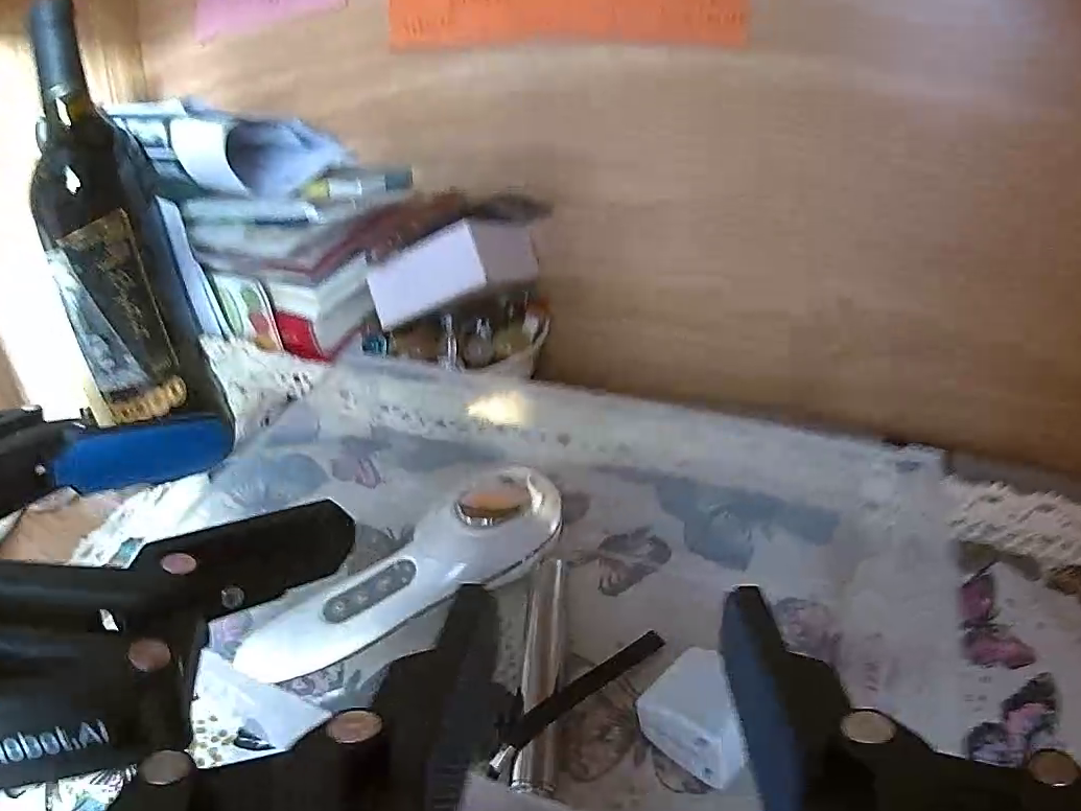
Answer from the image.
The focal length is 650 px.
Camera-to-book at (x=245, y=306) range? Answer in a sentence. It's 12.4 inches away.
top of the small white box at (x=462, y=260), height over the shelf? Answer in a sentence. Its top is 4.0 inches up.
